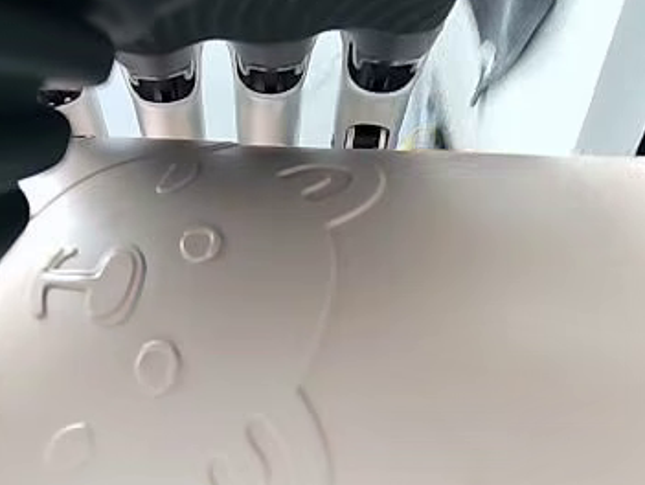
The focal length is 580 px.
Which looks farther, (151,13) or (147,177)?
(147,177)

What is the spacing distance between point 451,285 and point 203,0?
1.93 inches

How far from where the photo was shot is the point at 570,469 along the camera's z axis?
68 mm

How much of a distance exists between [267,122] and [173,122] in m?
0.02

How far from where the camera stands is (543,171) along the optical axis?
0.285 ft

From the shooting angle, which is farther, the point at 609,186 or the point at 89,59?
the point at 609,186

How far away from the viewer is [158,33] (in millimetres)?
85

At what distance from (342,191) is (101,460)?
0.05 meters

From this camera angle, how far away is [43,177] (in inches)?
3.64

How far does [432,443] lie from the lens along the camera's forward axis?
68 millimetres

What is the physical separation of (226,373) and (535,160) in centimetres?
5.4

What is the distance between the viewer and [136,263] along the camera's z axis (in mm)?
85

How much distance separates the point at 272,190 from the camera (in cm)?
9.0

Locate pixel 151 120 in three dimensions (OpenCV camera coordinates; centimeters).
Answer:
(-4.1, -2.9, 13.6)

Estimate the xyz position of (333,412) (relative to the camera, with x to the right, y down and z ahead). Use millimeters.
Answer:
(1, 21, 70)

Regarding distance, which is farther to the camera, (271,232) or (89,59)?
(271,232)

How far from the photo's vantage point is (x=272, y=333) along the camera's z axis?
76mm

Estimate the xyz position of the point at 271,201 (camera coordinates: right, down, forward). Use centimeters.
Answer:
(-0.8, -0.6, 8.9)

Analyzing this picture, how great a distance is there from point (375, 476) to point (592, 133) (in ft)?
1.35

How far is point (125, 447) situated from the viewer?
7.4cm
